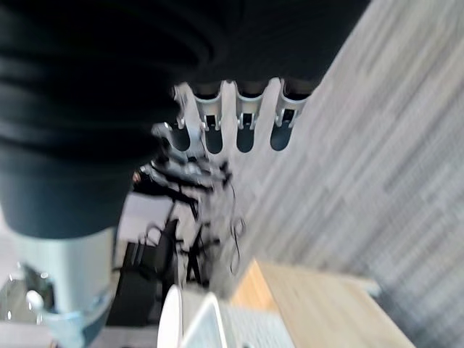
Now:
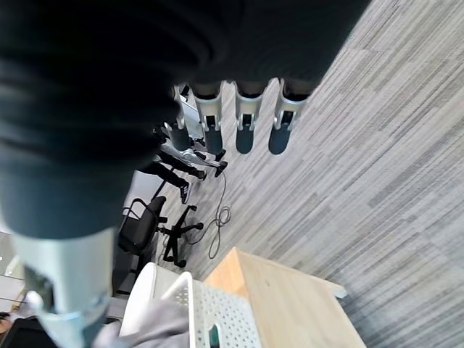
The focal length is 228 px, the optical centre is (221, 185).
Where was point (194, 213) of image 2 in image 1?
[209, 230]
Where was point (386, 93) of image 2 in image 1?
[377, 75]
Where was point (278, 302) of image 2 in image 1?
[310, 314]
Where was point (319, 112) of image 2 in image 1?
[315, 105]
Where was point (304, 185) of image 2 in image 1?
[313, 182]
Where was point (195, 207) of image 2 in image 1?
[209, 224]
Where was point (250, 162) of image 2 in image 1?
[255, 168]
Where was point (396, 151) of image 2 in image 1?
[401, 131]
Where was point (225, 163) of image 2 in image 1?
[231, 175]
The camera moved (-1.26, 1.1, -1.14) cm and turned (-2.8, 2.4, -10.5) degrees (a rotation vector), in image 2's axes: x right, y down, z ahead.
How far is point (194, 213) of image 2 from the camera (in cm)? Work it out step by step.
Match in image 1: (209, 230)
Lens distortion: small
With the camera's turn undone = (209, 230) rotated by (2.8, -2.4, 10.5) degrees = (193, 215)
Disparity in y = 215 - 213 = 2 px, too small to triangulate
Depth by eye ≈ 204.4 cm
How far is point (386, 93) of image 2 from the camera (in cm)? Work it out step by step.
Match in image 1: (377, 75)
Lens distortion: small
With the camera's turn undone = (377, 75) rotated by (2.8, -2.4, 10.5) degrees = (385, 94)
Disparity in x = 385 - 386 = -1 px, too small to triangulate
Depth by eye ≈ 96.9 cm
